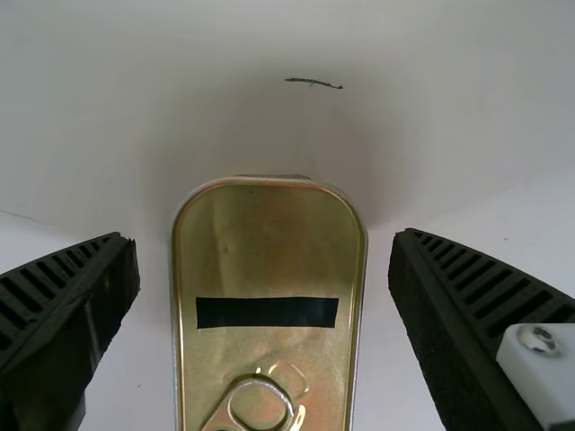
Camera-to-gold tin at (270,242) range? roughly 10.3 centimeters
Camera-to-surface at (125,245) range? roughly 10.8 centimeters
Camera-to-surface at (243,339) range? roughly 10.6 centimeters
Camera-to-surface at (289,83) range? roughly 13.7 centimeters
